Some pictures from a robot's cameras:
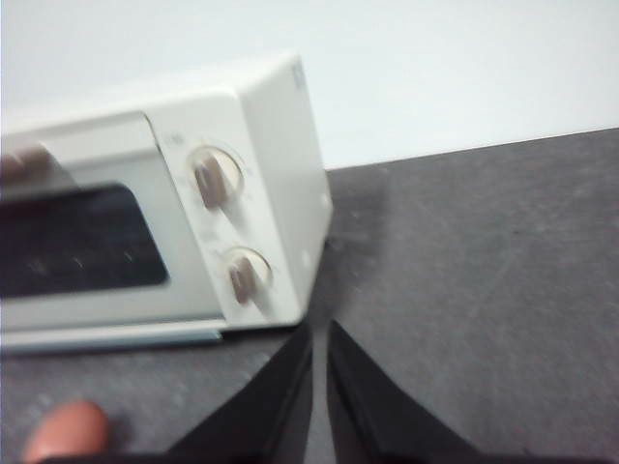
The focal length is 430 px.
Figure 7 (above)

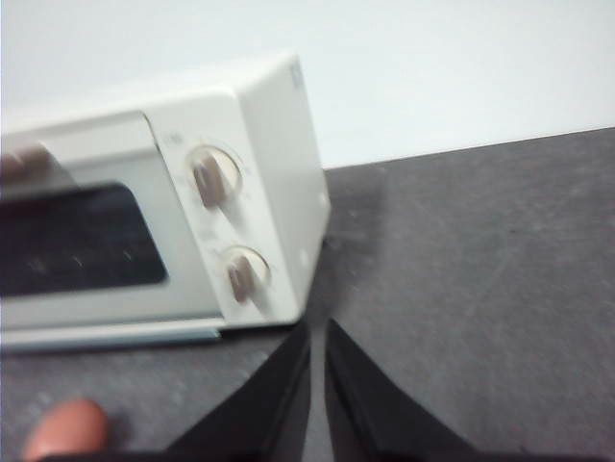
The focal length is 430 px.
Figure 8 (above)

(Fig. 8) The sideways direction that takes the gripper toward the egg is left.
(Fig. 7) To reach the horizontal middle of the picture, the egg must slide right.
